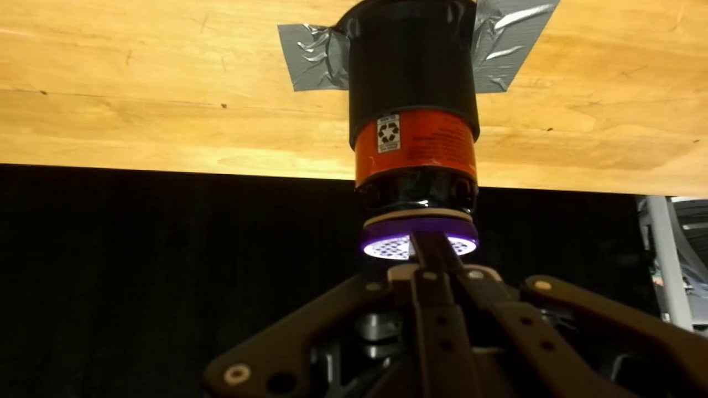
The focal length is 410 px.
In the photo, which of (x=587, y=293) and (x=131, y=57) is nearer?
(x=587, y=293)

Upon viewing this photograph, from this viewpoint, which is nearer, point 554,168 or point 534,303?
point 534,303

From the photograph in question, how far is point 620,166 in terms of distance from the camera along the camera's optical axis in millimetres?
459

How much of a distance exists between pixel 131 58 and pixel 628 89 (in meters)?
0.367

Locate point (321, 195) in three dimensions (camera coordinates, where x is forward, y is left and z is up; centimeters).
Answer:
(76.3, 6.4, 1.0)

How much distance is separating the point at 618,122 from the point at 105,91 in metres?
0.432

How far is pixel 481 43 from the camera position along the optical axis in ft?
0.849

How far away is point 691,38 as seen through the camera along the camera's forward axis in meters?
0.263

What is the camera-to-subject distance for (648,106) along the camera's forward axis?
0.341m

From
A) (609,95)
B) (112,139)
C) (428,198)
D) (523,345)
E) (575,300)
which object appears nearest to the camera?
(523,345)

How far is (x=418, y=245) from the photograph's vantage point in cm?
15.2

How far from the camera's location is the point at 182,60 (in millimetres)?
276

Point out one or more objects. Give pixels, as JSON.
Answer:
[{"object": "rubber band", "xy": [418, 213]}]

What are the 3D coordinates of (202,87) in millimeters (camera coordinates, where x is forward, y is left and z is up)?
(307, 116, 86)

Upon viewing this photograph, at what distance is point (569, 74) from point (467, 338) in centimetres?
27.3

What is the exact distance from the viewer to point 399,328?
4.85 inches

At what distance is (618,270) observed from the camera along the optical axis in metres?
0.859

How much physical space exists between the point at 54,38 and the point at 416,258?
0.882ft
